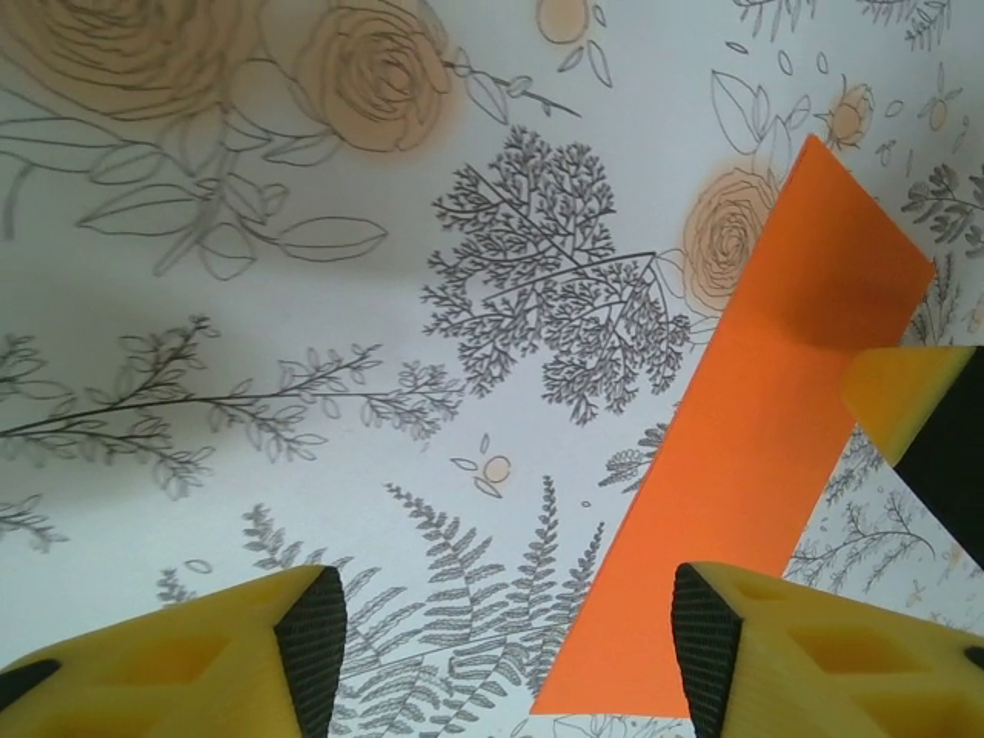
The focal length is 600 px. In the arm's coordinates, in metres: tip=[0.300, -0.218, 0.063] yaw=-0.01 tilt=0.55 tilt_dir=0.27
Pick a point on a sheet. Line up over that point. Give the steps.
Sheet: at (769, 431)
Spot straight below the gripper: (394, 468)
Offset right in the image ≈ 0.131 m
Offset up in the image ≈ -0.021 m, after correcting for the viewing angle (in raw pixels, the point is above the landing spot)
Image right, in the arm's axes = (cos(yaw), sin(yaw)) = (cos(-0.01), sin(-0.01)) = (1.000, -0.010)
Image up, in the arm's axes = (-sin(yaw), cos(yaw)) = (0.010, 1.000)
Move = offset right · image right + offset up · image up = 0.131 · (1.000, -0.010) + (-0.021) · (0.010, 1.000) = (0.131, -0.022) m
New position = tip + move = (0.300, -0.218) + (0.131, -0.022) = (0.431, -0.240) m
Length of the move = √(0.131² + (-0.022)²) = 0.133 m
Lined up before the move (within 0.02 m)? 0.133 ≥ 0.02, so no
